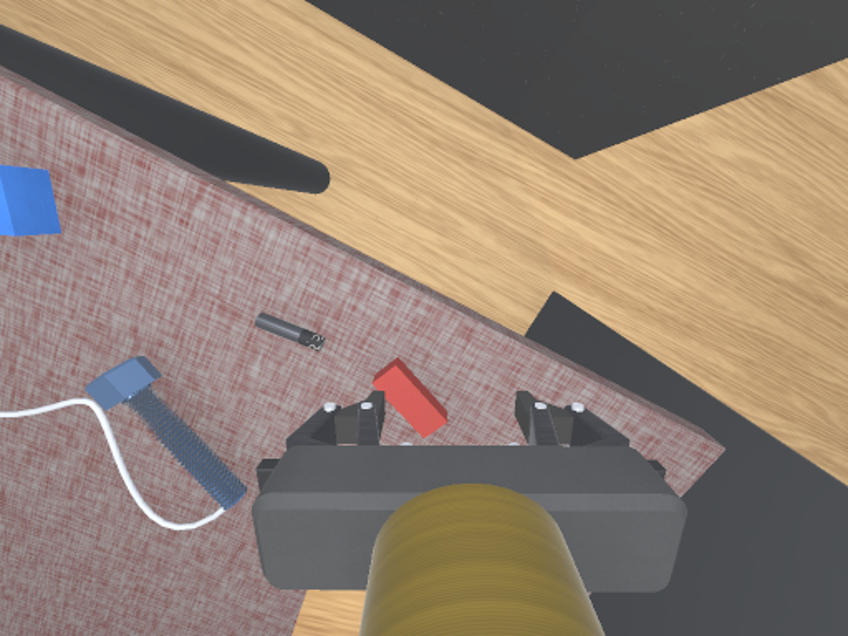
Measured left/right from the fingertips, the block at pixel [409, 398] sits 22 mm left.
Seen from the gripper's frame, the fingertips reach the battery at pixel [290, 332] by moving 98 mm left, 12 mm up and 68 mm forward.
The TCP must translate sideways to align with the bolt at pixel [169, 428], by 184 mm left.
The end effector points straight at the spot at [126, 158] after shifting 189 mm left and 116 mm up.
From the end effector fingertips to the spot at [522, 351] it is 92 mm.
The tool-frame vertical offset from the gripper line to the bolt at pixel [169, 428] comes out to 54 mm down.
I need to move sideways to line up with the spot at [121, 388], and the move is 202 mm left.
